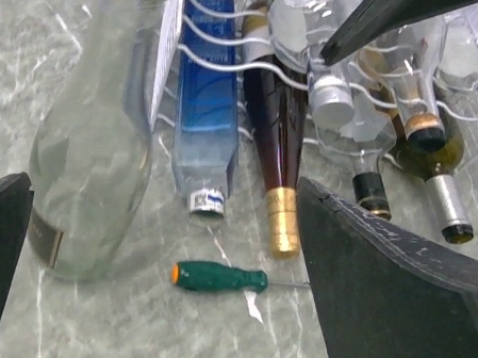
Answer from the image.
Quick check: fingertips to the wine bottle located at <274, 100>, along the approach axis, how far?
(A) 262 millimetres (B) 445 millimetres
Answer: A
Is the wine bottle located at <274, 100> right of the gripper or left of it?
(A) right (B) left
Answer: A
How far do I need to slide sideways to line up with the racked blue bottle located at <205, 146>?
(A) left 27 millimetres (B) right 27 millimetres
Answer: B
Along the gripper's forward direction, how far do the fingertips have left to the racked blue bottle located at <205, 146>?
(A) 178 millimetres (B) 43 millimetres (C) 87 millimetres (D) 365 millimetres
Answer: A
